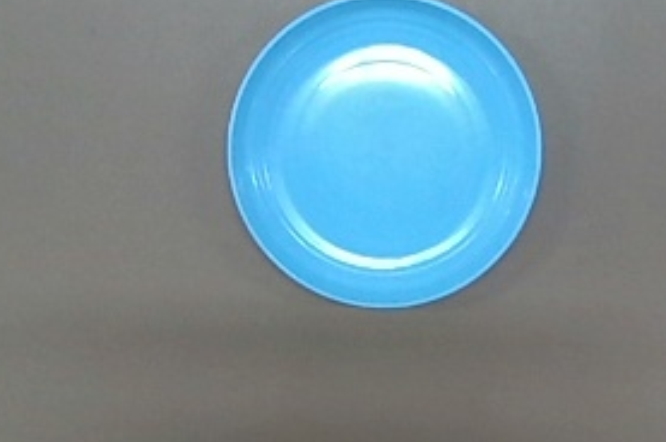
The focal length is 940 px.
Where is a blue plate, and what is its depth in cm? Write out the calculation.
Location: (383, 147)
Endpoints: (229, 150), (539, 150)
Size in the image = 539 − 229 = 310 px
Actual size ≈ 19.6 cm
Depth = focal length × actual size / size in the image = 940 × 19.6 / 310 = 59.4 cm
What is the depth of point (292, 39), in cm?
58.0
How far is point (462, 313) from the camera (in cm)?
62.9
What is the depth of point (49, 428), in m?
0.647
